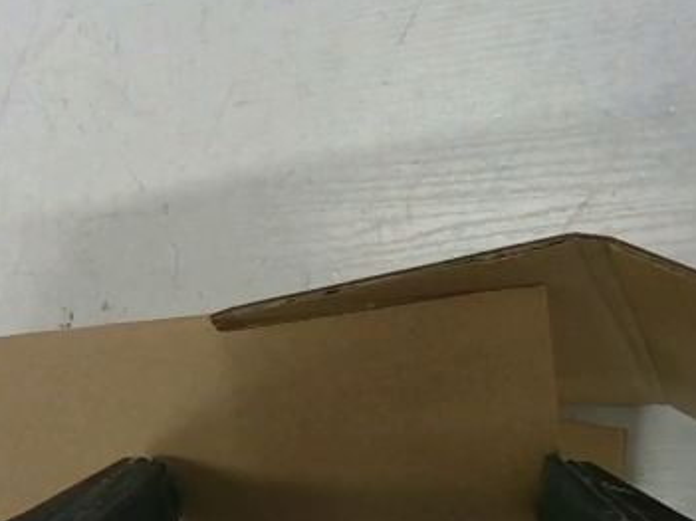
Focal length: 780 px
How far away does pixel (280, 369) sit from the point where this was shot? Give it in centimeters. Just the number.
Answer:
14.9
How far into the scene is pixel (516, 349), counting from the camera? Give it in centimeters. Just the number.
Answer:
14.5
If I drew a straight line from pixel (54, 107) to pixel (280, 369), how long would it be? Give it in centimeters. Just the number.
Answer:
28.7
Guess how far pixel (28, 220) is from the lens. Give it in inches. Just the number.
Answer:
15.6
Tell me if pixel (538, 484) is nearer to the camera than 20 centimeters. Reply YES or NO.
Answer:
YES
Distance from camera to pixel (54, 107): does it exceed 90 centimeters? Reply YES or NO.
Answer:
NO
